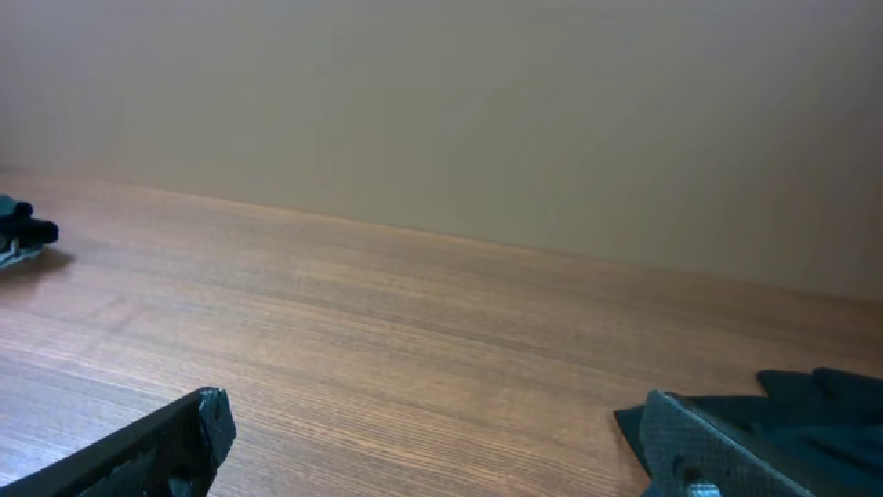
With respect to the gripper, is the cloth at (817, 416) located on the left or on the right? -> Measured against the claw, the cloth at (817, 416) lies right.
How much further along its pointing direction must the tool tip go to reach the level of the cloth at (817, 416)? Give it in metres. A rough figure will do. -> The cloth at (817, 416) lies ahead of the gripper tips, along the gripper axis, by 0.19 meters.
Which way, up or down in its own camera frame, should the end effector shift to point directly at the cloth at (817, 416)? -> In the camera picture, the jaws need to travel toward the cloth at (817, 416) by going down.
